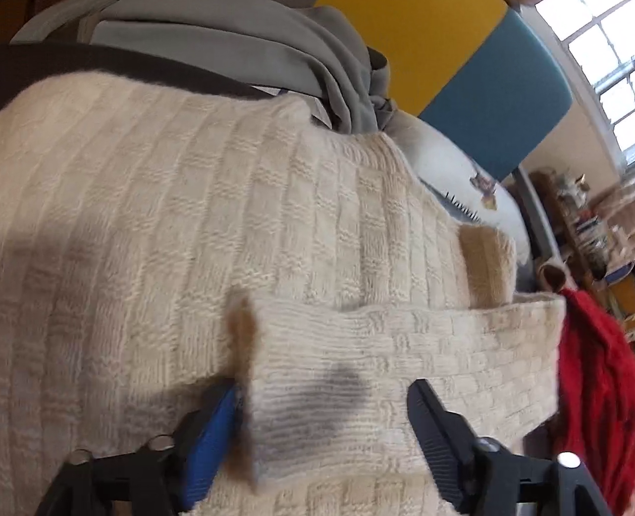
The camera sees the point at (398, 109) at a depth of 652 mm.
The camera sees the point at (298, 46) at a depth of 427 mm.
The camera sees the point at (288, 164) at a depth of 183 mm.
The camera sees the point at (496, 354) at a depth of 195 mm.
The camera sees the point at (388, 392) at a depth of 144 mm.
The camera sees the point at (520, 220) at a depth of 686 mm.
